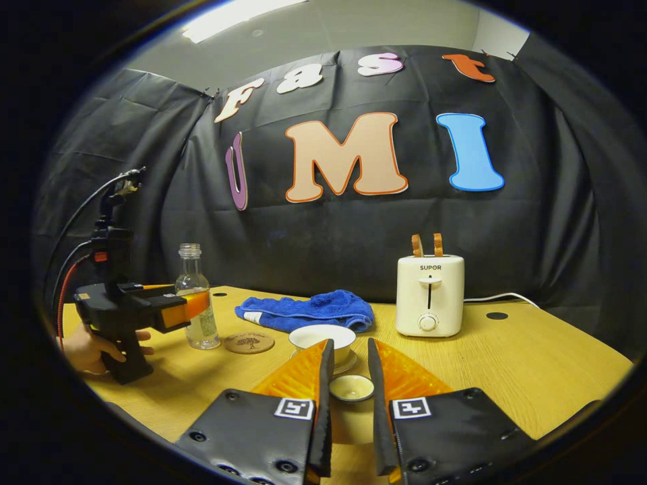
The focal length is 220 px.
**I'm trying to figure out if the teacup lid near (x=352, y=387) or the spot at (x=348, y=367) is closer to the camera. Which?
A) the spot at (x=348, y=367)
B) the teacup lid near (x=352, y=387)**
B

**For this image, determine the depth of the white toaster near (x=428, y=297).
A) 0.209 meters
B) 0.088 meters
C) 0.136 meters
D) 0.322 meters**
D

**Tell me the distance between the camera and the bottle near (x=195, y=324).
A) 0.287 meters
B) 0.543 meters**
A

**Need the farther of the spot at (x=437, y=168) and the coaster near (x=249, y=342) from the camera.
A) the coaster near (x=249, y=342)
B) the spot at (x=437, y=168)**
B

